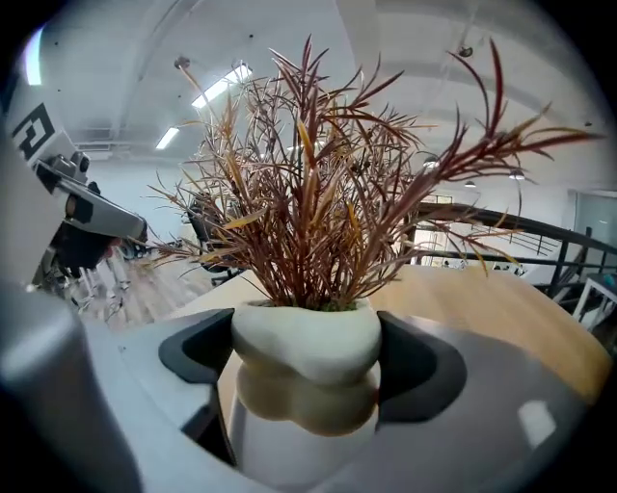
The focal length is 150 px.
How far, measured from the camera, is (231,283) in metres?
0.431

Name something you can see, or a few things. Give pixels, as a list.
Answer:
- cream pot (306, 358)
